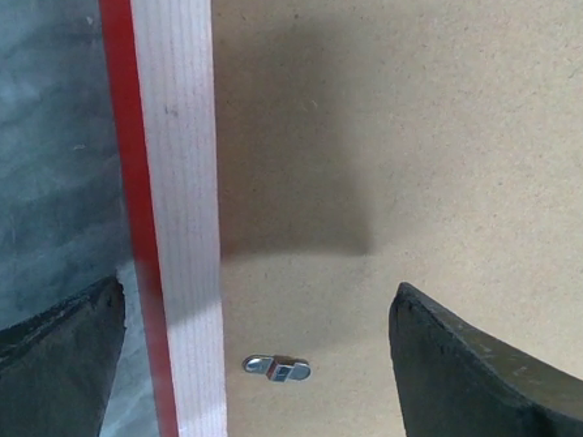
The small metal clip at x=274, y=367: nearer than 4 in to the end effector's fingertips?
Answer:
Yes.
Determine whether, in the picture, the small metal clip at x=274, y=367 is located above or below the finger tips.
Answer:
Below.
